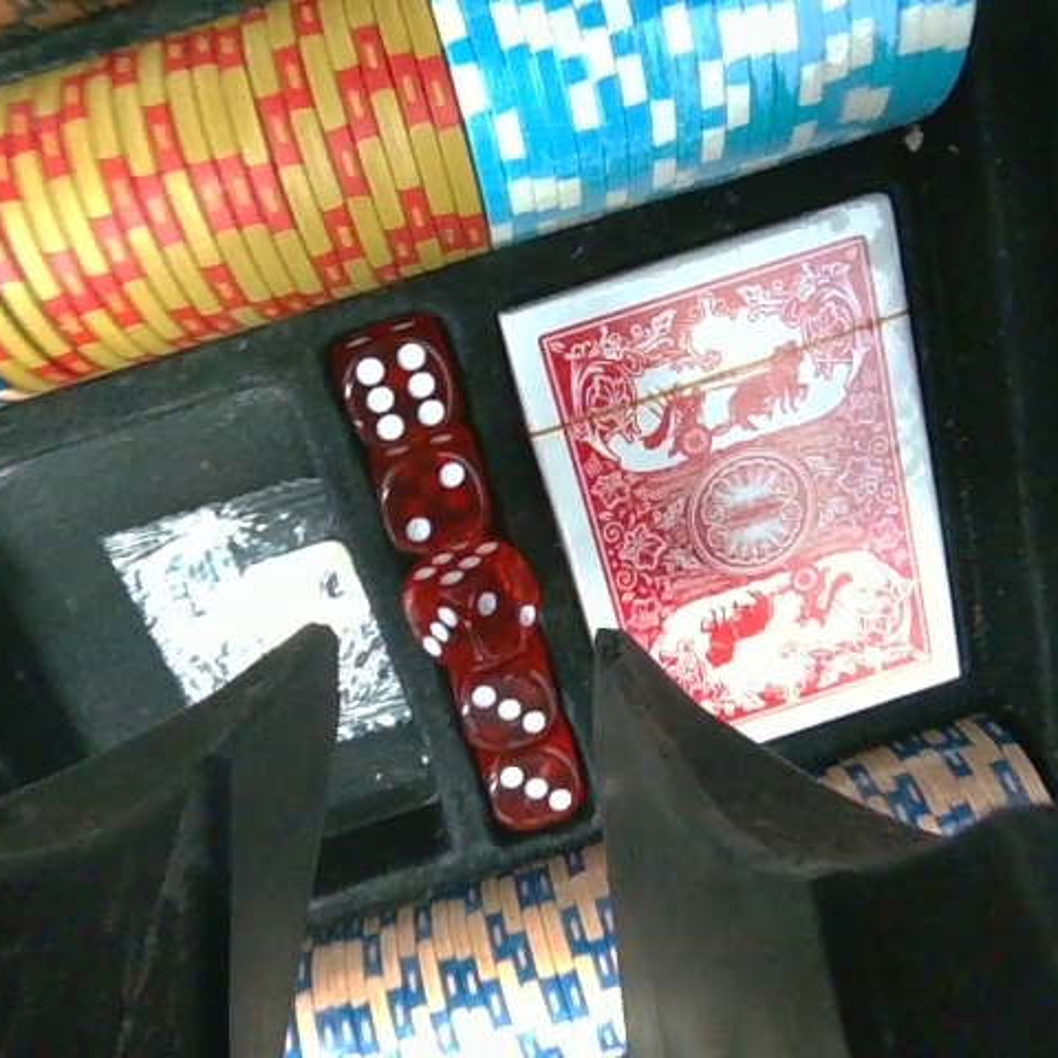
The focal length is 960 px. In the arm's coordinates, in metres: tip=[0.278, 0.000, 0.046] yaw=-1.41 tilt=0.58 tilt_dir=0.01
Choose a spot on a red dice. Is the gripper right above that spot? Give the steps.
Red dice: at (472, 594)
Where the gripper would land: (458, 605)
Error right in the picture ~ 0.002 m
Error up in the picture ~ 0.002 m
Picture right, in the arm's axes = (cos(yaw), sin(yaw)) = (cos(-1.41), sin(-1.41)) = (0.160, -0.987)
Picture up, in the arm's axes = (-sin(yaw), cos(yaw)) = (0.987, 0.160)
Move = error right * picture right + error up * picture up = 0.002 * (0.160, -0.987) + 0.002 * (0.987, 0.160) = (0.002, -0.002) m
Target = tip + move = (0.278, 0.000) + (0.002, -0.002) = (0.280, -0.002) m
Length of the move = sqrt(0.002**2 + (-0.002)**2) = 0.003 m
Lined up (within 0.02 m)? 0.003 < 0.02, so yes
